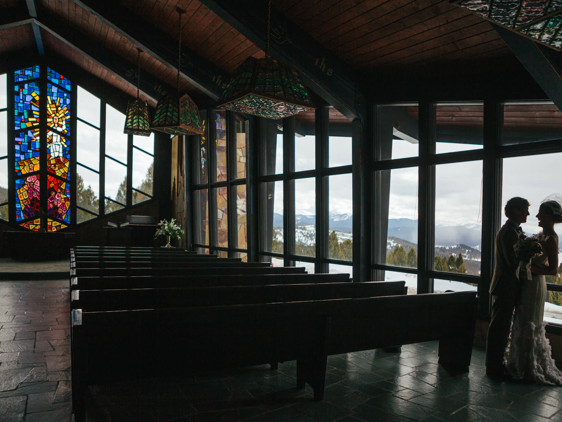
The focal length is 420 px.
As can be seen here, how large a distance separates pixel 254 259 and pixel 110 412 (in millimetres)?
5190

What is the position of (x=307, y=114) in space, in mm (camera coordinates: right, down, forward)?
(402, -1469, 6426)

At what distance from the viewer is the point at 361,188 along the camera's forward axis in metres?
5.39

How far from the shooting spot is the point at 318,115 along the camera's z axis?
619 cm

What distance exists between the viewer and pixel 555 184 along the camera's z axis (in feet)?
12.4

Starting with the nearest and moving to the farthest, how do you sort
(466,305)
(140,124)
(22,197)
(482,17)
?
1. (482,17)
2. (466,305)
3. (140,124)
4. (22,197)

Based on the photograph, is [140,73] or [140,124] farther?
[140,73]

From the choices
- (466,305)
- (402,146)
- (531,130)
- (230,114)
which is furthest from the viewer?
(230,114)

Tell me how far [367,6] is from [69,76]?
9263mm

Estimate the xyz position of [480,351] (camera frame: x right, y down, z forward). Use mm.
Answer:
(1919, 1347, 4019)

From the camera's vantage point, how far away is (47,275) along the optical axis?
25.4 ft

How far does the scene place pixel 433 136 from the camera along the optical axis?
15.8 ft

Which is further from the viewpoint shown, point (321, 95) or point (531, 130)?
point (321, 95)

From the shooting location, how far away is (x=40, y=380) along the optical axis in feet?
9.31

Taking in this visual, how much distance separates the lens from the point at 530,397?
108 inches

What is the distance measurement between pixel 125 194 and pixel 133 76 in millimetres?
3429

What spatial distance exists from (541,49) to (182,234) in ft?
27.1

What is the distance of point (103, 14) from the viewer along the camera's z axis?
665cm

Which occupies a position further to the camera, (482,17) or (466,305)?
(466,305)

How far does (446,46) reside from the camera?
4.18m

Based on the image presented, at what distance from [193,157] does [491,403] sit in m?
8.19

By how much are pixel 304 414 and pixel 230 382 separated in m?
0.68

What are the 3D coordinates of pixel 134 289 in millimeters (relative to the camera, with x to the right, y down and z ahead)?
(-921, 495, 2664)
